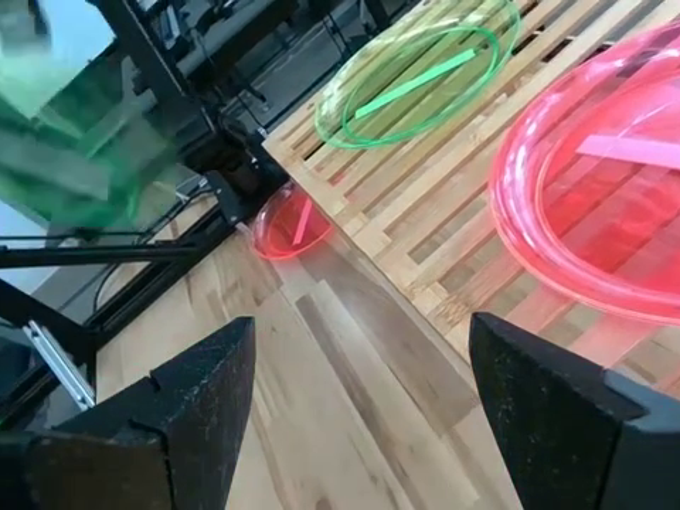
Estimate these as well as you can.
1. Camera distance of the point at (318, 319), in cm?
Roughly 49.8 centimetres
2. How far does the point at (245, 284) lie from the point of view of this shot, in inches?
Roughly 23.9 inches
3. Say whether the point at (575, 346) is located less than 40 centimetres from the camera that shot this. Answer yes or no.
Yes
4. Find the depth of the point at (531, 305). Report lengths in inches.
Roughly 7.6 inches
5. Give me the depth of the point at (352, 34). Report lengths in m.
Roughly 3.127 metres
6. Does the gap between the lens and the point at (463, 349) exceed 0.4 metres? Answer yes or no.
No
